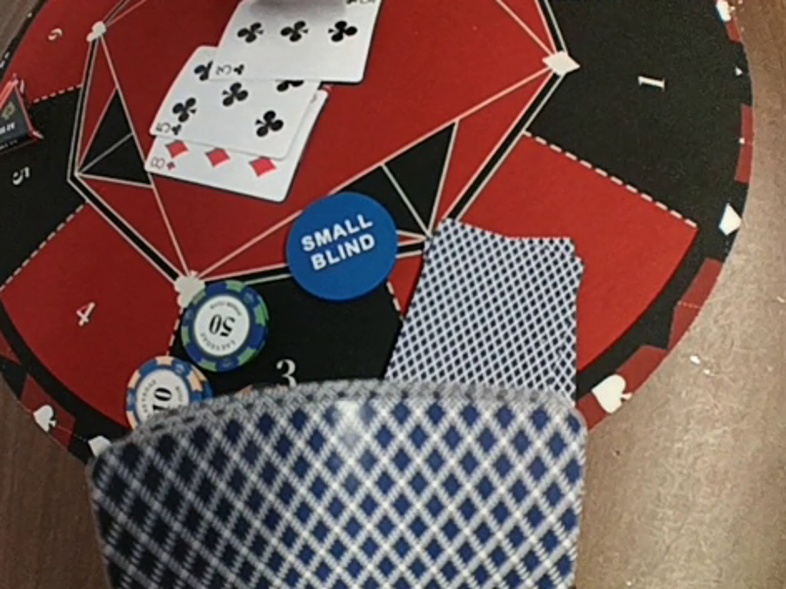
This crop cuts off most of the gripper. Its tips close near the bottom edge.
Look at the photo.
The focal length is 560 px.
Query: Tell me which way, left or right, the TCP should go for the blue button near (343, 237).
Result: left
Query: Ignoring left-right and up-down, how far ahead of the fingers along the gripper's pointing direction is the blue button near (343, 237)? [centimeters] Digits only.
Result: 16.2
